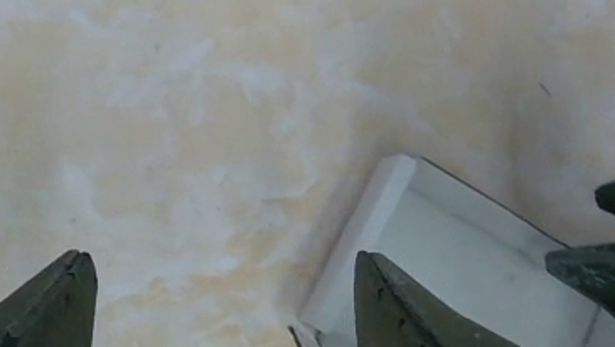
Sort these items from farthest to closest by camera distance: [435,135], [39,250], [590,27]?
1. [590,27]
2. [435,135]
3. [39,250]

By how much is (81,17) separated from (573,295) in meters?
0.251

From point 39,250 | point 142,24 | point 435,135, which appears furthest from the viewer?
point 435,135

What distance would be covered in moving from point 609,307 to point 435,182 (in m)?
0.084

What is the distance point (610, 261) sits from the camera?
27.3 cm

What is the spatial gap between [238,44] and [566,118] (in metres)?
0.158

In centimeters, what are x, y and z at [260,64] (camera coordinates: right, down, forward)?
(-2.1, -4.7, 31.5)

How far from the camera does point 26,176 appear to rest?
283mm

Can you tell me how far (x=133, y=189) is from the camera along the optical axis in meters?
0.295

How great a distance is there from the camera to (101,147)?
293 millimetres

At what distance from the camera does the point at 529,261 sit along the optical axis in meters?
0.342

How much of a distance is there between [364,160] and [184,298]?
0.323 ft

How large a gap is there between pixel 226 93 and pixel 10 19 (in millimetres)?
94

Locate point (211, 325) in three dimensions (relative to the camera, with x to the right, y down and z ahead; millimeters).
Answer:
(-40, 63, 299)

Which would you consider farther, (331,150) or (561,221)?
(561,221)

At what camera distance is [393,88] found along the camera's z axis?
331mm

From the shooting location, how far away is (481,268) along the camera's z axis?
1.097ft

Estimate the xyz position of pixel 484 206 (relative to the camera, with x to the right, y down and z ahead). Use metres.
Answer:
(0.078, 0.015, 0.337)

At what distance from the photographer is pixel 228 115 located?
30.9cm

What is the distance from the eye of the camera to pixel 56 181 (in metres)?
0.286

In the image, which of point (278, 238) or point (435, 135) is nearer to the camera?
point (278, 238)

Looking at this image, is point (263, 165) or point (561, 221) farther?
point (561, 221)

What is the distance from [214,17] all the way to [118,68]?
0.047 m
